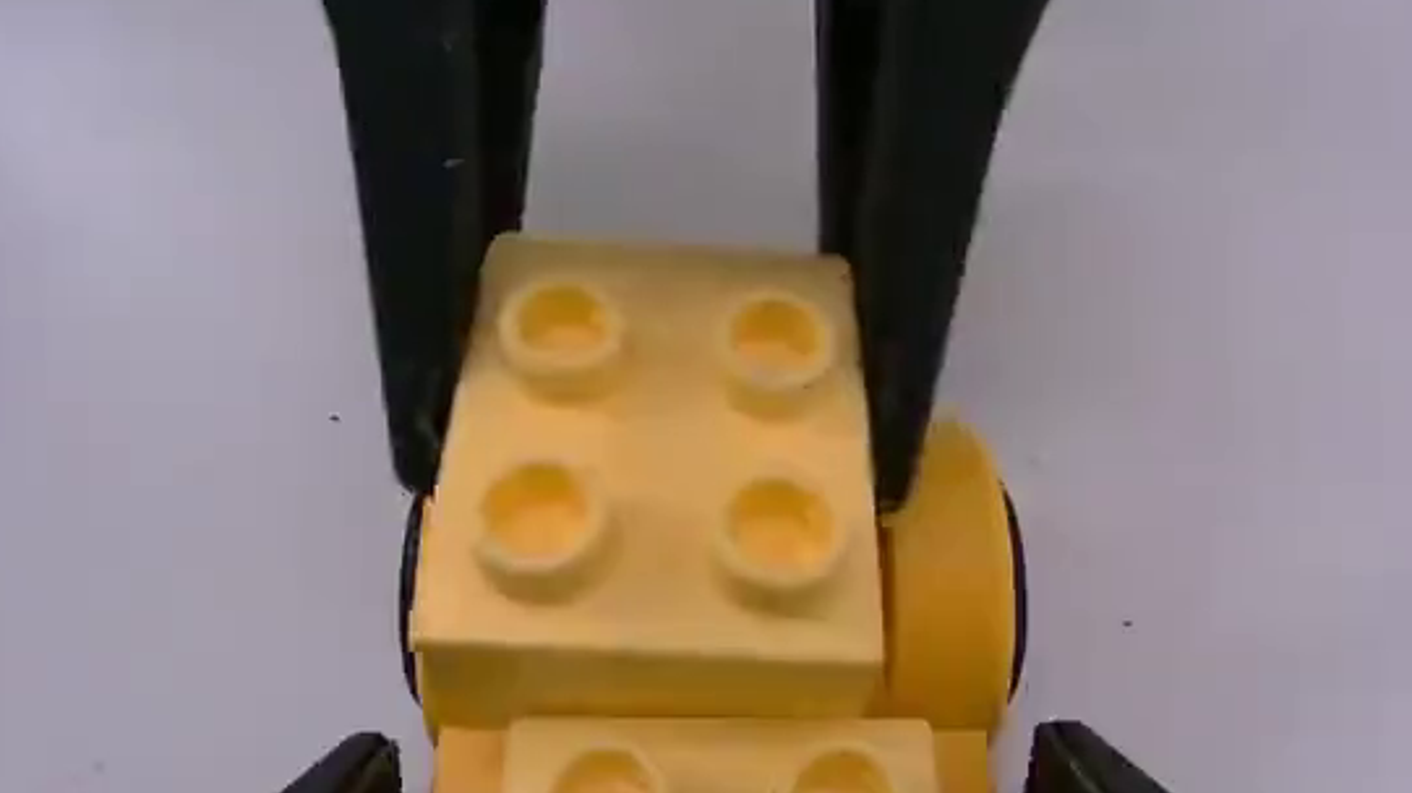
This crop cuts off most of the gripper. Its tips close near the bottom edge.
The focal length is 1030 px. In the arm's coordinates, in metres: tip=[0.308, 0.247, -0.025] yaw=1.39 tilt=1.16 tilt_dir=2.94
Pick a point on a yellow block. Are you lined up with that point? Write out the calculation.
Yellow block: at (643, 483)
Spot straight below the gripper: (725, 788)
Error right in the picture ~ -0.008 m
Error up in the picture ~ 0.011 m
Picture right, in the arm's axes = (cos(yaw), sin(yaw)) = (cos(1.39), sin(1.39)) = (0.180, 0.984)
Picture up, in the arm's axes = (-sin(yaw), cos(yaw)) = (-0.984, 0.180)
Move = error right * picture right + error up * picture up = -0.008 * (0.180, 0.984) + 0.011 * (-0.984, 0.180) = (-0.012, -0.006) m
Goal = tip + move = (0.308, 0.247) + (-0.012, -0.006) = (0.296, 0.241) m
Length of the move = sqrt((-0.012)**2 + (-0.006)**2) = 0.013 m
Lined up (within 0.02 m)? 0.013 < 0.02, so yes
